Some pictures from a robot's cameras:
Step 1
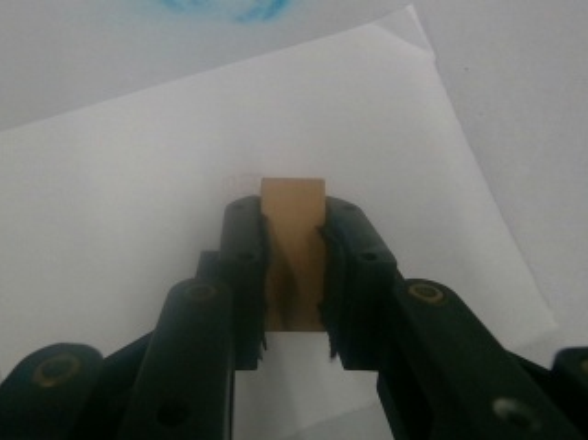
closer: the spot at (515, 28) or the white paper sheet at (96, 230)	white paper sheet at (96, 230)
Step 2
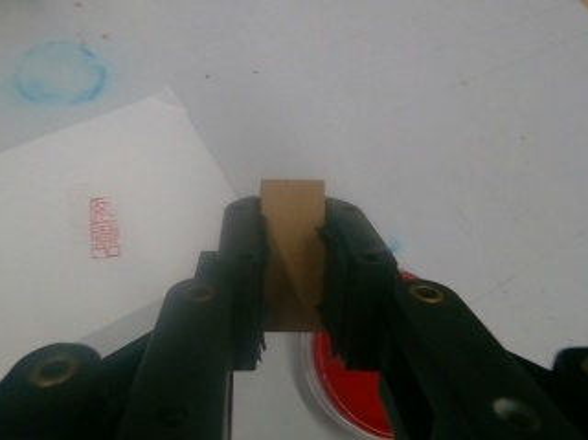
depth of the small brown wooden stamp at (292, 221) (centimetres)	9.6
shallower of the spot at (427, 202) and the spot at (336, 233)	spot at (336, 233)
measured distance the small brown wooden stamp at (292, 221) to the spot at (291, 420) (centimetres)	12.4
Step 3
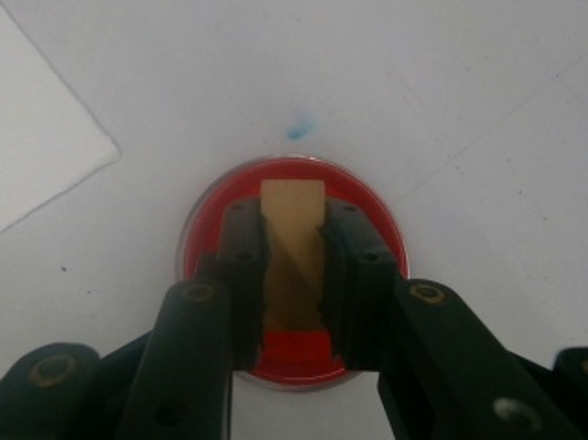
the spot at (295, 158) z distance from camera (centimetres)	14.3
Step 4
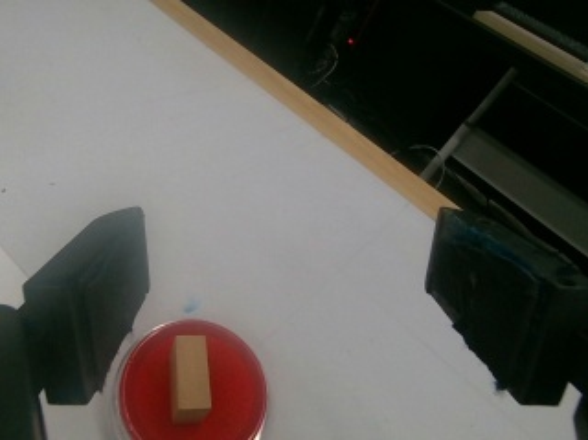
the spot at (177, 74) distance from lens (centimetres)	42.4
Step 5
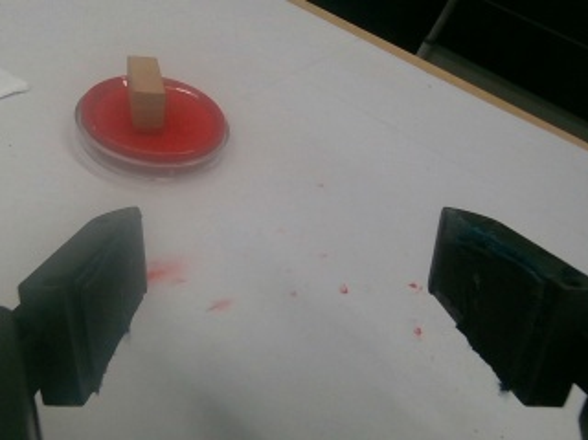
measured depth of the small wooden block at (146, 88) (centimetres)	17.9
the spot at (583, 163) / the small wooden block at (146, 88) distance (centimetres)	38.3
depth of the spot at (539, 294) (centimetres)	7.1
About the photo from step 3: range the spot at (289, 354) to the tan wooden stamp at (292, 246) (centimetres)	5.1
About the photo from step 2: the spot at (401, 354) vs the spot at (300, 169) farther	spot at (300, 169)
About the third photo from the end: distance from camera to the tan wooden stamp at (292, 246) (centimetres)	9.5
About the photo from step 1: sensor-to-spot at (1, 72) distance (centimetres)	10.8
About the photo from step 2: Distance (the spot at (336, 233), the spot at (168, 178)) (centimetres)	14.1
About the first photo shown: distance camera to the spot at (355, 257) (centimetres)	7.5
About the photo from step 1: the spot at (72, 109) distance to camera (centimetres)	11.0
